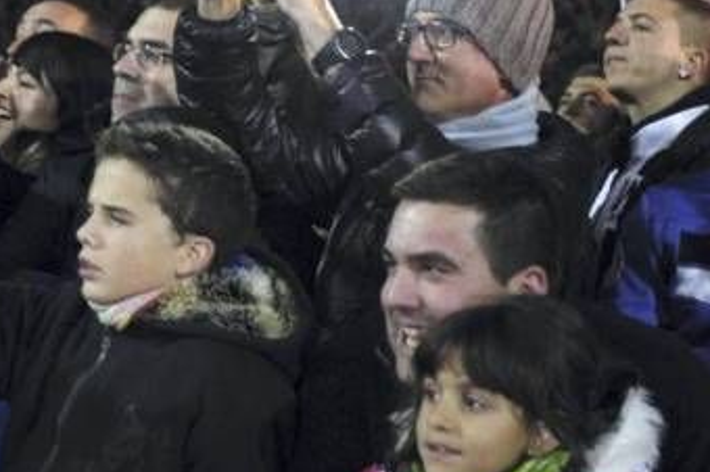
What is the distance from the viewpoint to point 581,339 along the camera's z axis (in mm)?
3329

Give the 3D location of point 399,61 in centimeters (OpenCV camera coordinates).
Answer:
(10, -39, 532)

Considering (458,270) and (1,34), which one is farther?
(1,34)

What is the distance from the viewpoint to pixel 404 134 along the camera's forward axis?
4534 mm

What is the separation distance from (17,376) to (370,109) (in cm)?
93

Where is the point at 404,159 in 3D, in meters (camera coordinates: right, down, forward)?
(0.09, -0.14, 4.49)

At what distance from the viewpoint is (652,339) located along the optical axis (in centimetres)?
349

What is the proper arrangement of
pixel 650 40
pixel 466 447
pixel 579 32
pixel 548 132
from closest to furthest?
pixel 466 447
pixel 548 132
pixel 650 40
pixel 579 32

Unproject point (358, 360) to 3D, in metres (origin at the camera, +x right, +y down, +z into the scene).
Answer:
(0.00, 0.20, 3.79)

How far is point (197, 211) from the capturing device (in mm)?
3938

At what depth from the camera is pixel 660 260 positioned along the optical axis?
5.09 meters

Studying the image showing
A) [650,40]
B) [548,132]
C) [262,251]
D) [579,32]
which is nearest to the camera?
[262,251]

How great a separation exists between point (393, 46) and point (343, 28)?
54 centimetres

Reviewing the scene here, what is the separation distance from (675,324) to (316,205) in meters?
0.80

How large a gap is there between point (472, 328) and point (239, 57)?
4.52 ft

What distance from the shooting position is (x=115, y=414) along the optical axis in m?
3.72

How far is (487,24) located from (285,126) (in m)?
0.56

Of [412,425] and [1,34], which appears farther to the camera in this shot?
[1,34]

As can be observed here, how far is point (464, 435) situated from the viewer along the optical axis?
3.23 metres

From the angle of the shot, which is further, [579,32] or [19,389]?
[579,32]

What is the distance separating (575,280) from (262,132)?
0.93 m

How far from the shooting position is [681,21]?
19.6ft

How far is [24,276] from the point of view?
4.90 metres
